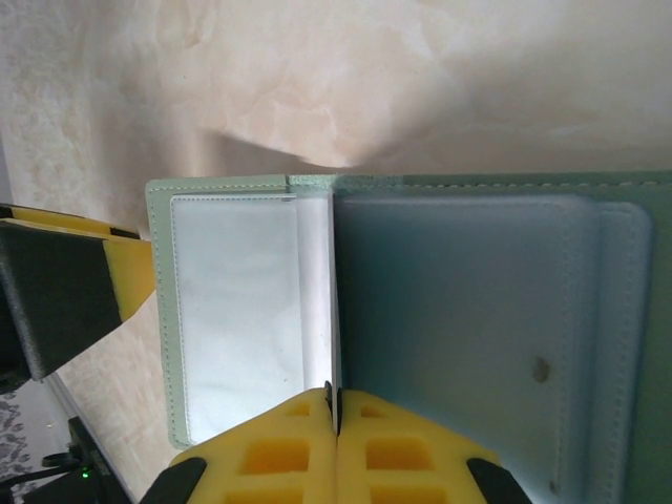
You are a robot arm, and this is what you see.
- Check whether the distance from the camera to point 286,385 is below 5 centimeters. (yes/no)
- No.
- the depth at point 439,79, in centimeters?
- 9.1 centimeters.
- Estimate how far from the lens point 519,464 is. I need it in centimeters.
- 8.8 centimeters.
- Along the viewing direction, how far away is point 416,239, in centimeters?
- 9.7 centimeters.
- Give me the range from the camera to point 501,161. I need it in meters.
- 0.085 meters.
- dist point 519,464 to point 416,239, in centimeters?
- 5.4 centimeters.
